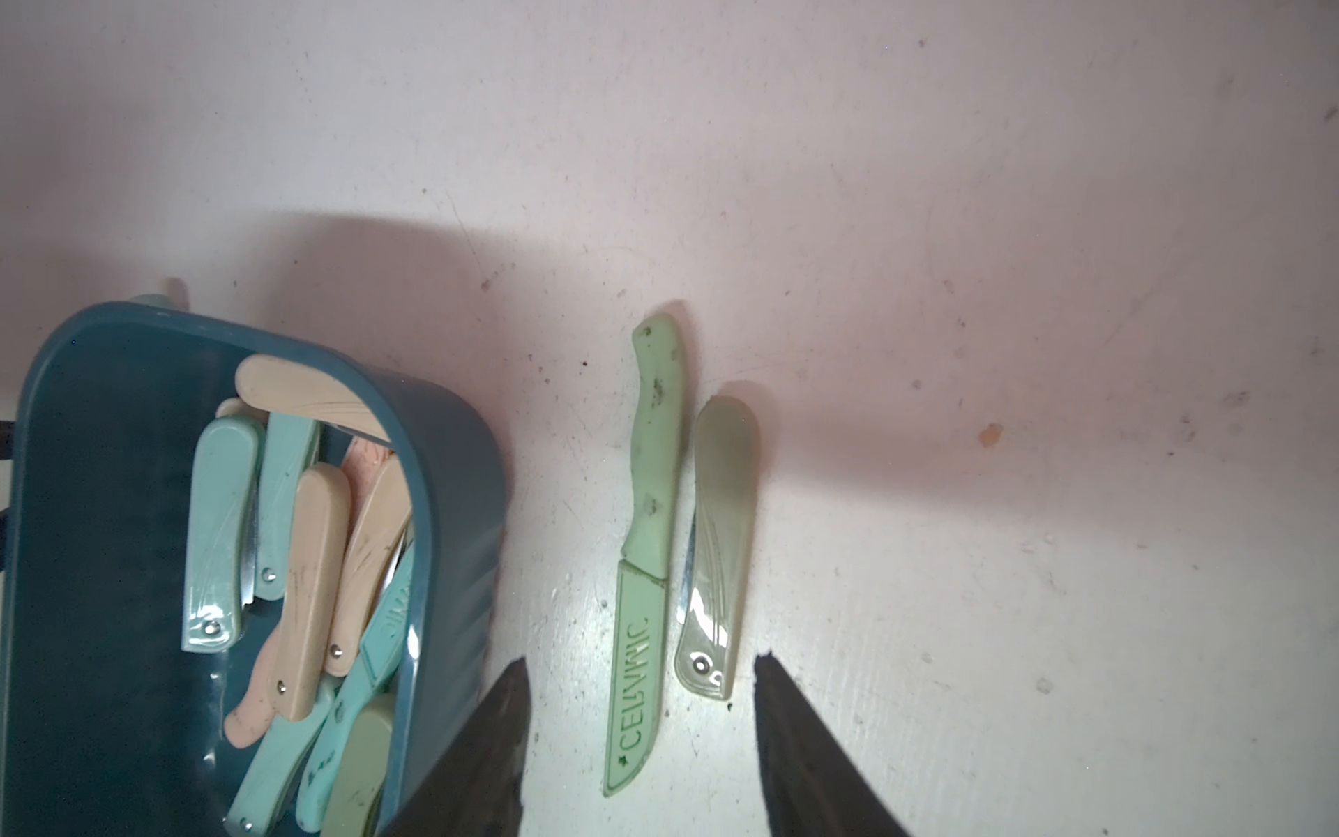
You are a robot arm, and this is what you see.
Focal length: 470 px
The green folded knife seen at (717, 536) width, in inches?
0.8
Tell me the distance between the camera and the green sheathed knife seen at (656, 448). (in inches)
6.6
